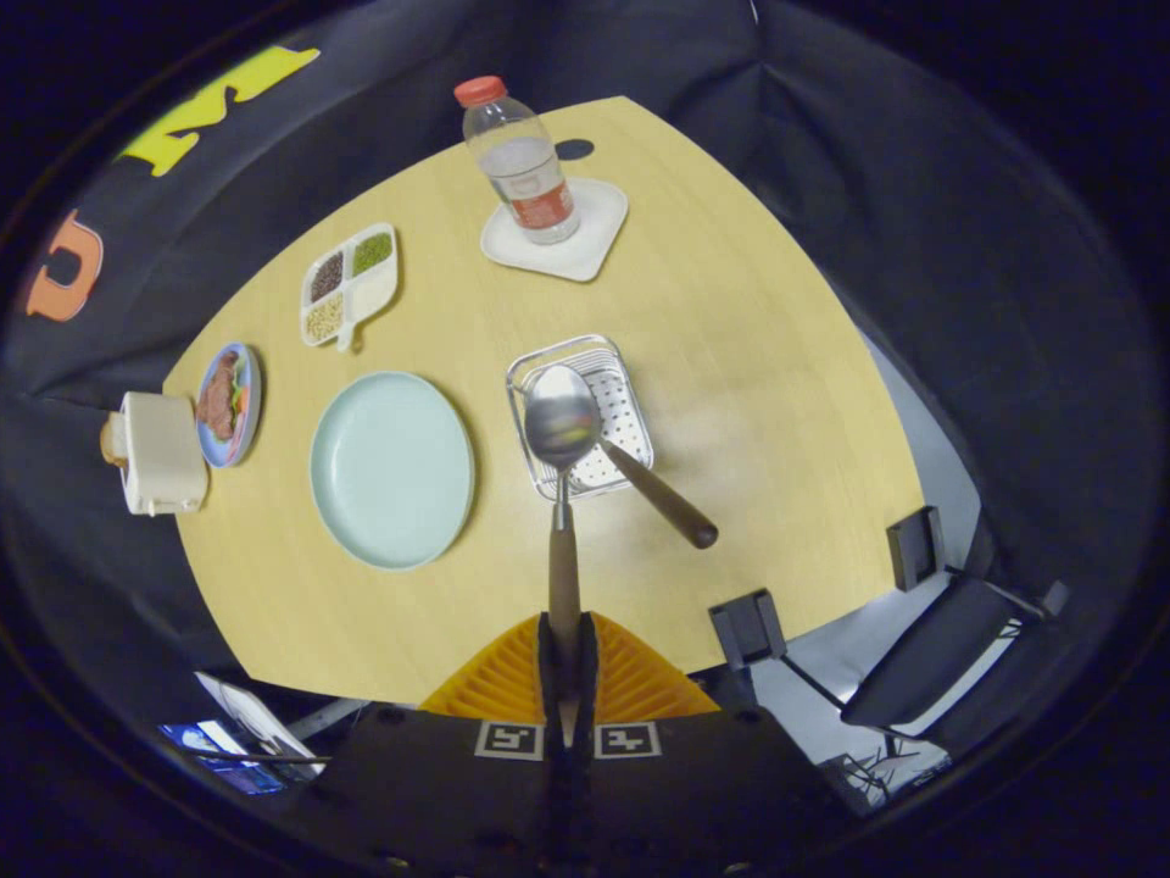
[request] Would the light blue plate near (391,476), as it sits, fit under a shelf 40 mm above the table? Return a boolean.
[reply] true
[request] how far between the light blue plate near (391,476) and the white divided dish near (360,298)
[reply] 243 mm
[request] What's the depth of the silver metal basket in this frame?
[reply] 319 mm
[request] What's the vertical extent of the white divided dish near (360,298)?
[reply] 20 mm
